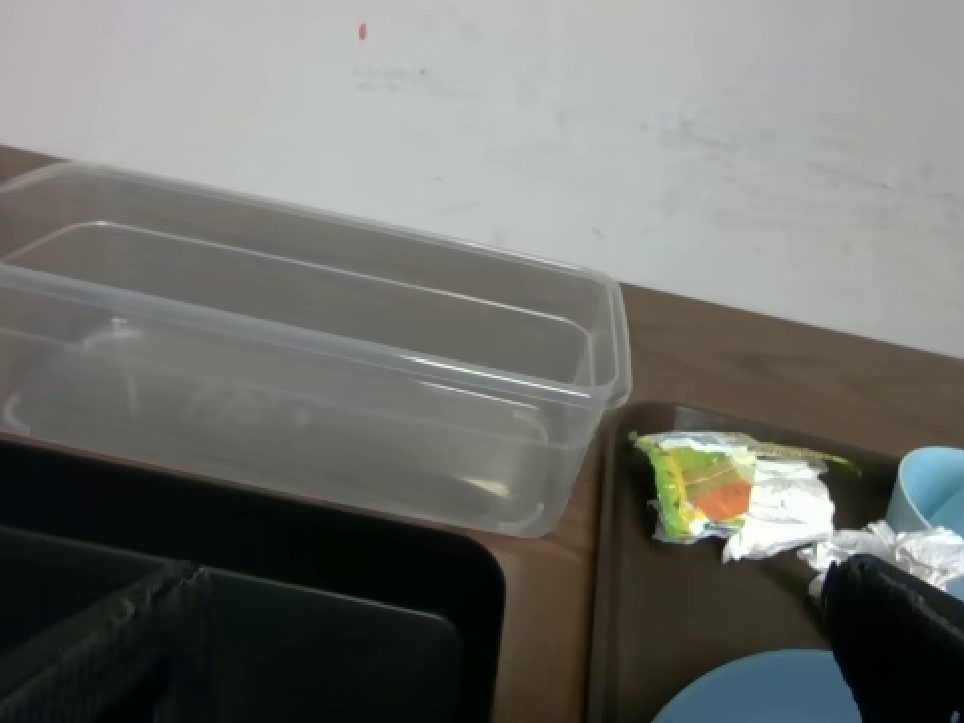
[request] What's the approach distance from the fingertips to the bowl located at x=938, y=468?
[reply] I'd say 233 millimeters.
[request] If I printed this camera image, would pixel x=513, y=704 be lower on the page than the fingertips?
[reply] Yes.
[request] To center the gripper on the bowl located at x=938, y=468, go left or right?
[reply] Right!
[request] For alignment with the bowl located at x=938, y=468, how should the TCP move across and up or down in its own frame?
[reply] The gripper should go 239 millimeters right and 144 millimeters down.
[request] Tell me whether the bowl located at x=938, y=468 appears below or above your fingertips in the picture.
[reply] In the picture, the bowl located at x=938, y=468 is above the fingertips.
